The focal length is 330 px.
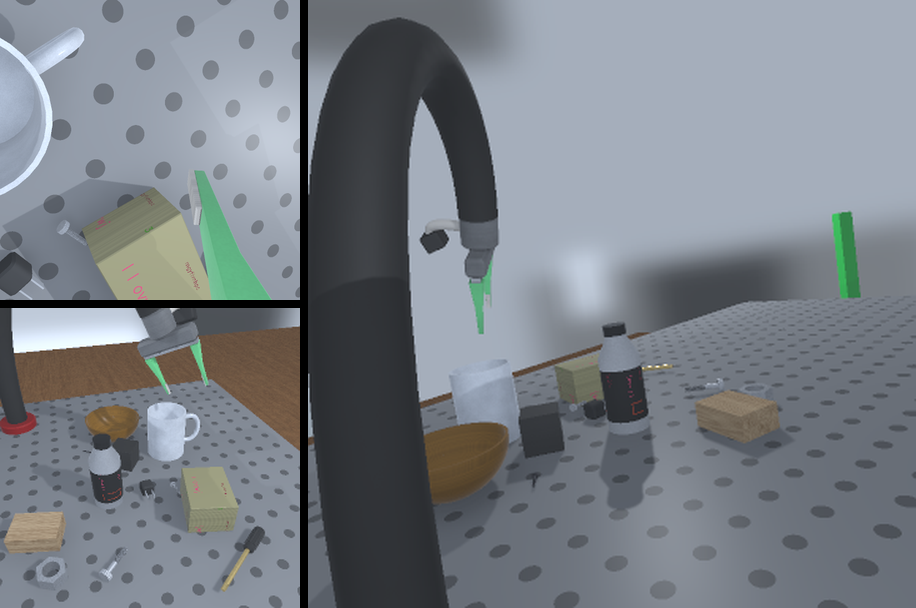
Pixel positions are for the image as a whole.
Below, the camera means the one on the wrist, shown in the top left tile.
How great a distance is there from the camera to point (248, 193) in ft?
1.180

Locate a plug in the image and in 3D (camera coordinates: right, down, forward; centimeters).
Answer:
(14, 275), at (-10.7, 9.9, 26.1)

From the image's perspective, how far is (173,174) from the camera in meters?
0.318

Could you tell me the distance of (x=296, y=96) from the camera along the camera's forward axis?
350mm

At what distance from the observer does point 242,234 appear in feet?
1.220

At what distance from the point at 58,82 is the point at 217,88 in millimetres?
145

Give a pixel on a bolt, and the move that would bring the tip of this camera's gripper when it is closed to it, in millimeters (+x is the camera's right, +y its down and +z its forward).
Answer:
(66, 229), offset (-47, 59, 165)

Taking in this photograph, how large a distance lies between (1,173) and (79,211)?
11.7cm

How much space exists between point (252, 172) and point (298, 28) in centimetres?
15.0

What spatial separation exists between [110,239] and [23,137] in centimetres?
10.5

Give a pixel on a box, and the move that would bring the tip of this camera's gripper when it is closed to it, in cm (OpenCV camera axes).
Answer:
(148, 251), offset (2.2, 7.3, 14.5)

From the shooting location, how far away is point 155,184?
314 millimetres

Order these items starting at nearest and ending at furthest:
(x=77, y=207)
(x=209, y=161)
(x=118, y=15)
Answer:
(x=118, y=15), (x=77, y=207), (x=209, y=161)

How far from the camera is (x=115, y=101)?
0.278 meters

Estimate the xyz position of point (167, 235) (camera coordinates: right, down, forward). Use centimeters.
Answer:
(1.4, 6.8, 26.3)

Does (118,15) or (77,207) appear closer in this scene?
(118,15)

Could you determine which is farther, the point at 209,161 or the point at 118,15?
the point at 209,161

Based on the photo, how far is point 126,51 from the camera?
0.889 feet

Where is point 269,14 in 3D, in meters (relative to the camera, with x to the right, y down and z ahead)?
(0.111, -0.127, 0.312)

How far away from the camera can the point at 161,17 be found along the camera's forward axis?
0.274 metres
